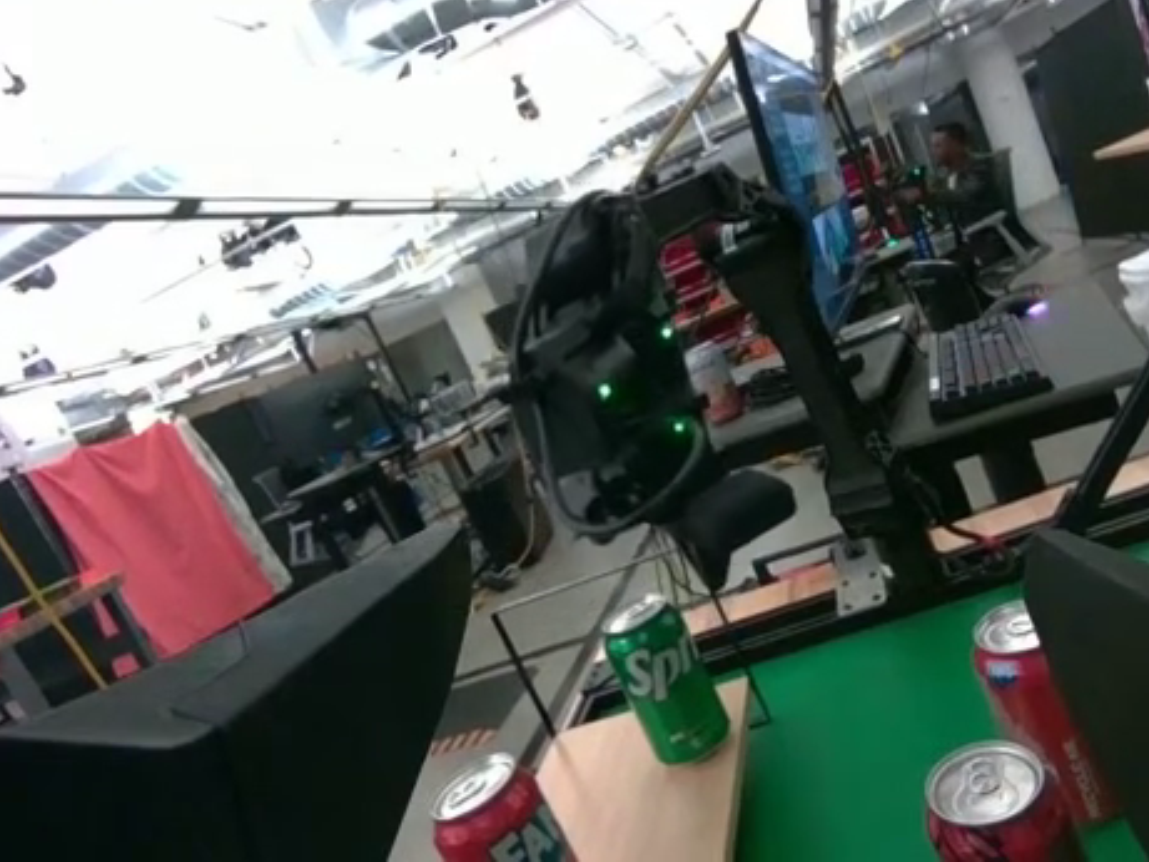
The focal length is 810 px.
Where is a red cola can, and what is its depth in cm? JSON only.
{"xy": [995, 798], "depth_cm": 35.9}
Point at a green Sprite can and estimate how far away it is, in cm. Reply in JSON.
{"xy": [651, 651], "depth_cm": 61.8}
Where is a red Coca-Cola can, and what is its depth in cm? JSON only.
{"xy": [1010, 661], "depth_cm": 45.9}
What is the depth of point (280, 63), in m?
3.868
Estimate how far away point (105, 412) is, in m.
4.909
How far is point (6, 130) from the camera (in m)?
3.451
